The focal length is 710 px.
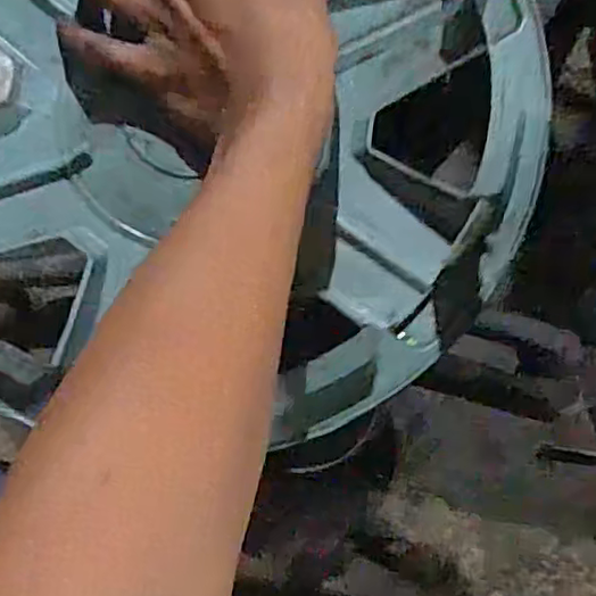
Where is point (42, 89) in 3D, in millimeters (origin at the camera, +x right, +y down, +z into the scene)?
(-135, -108, 399)

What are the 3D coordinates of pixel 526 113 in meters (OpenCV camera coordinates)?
(0.114, -0.089, 0.361)

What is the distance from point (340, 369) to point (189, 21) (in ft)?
0.589

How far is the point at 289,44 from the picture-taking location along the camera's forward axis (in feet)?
1.129

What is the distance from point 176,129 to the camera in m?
0.375

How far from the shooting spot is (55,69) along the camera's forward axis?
1.322 feet

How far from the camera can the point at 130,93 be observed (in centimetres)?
38.4

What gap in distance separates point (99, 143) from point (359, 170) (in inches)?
5.48

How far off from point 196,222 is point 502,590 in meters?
0.608

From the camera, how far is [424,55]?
1.277 feet

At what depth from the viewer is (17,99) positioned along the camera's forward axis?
39.7cm

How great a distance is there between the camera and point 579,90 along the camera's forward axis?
0.874 m

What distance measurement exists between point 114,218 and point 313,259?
10.6 cm

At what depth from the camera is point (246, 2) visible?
0.350 metres

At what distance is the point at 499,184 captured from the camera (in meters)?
0.349

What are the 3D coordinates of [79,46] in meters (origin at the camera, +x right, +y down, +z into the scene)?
(-0.112, -0.127, 0.390)
